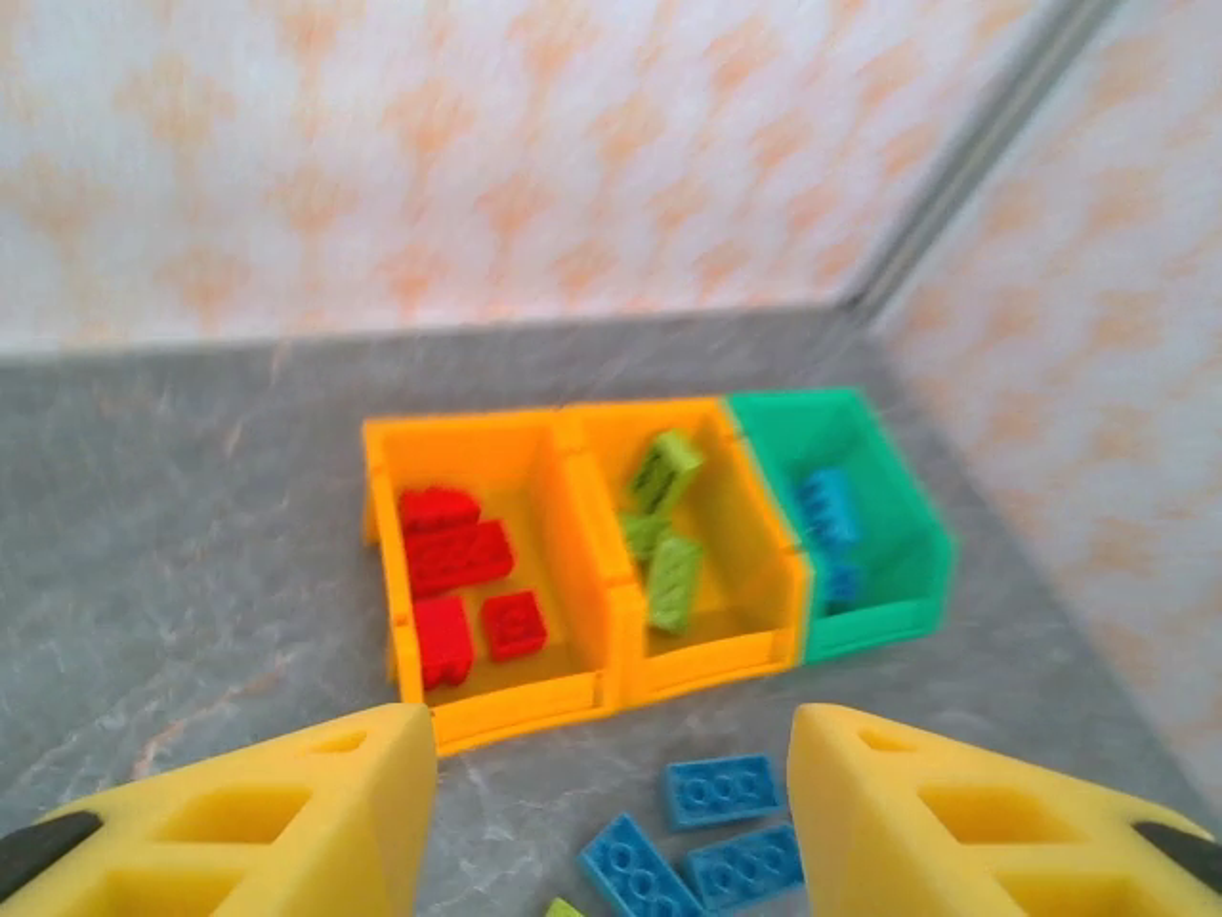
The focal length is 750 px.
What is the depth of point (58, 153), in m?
0.41
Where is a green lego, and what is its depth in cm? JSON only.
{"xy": [673, 463], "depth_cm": 49.6}
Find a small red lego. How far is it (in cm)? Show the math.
Location: (516, 629)
Endpoints: (506, 594), (521, 655)
Size in the image = √((521 − 506)² + (655 − 594)²) = 63 px
Actual size ≈ 3.7 cm
Distance = focal length × actual size ÷ size in the image = 750 × 3.7 ÷ 63 = 44.0 cm
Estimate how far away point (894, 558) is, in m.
0.54
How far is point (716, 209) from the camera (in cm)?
63.8
